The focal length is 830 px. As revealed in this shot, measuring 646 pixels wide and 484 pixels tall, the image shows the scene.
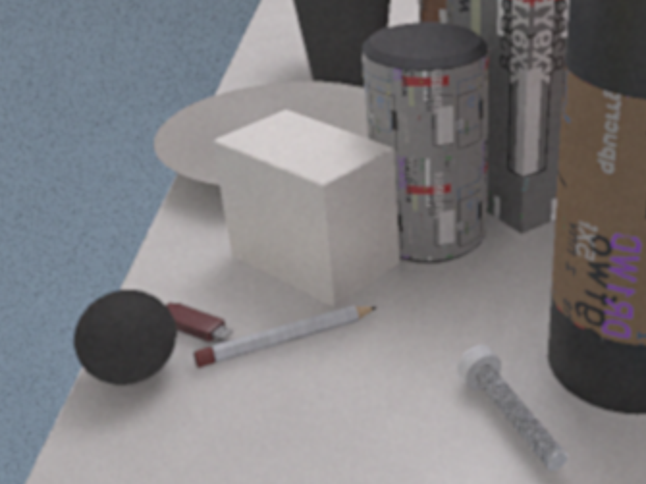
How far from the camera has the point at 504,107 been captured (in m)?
0.454

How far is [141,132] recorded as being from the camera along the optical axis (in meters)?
2.292

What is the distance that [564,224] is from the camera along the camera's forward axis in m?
0.333

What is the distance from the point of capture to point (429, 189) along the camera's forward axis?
43.6 cm

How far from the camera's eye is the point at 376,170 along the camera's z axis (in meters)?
0.426

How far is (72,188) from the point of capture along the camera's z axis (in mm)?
2053

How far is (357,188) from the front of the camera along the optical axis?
1.377ft
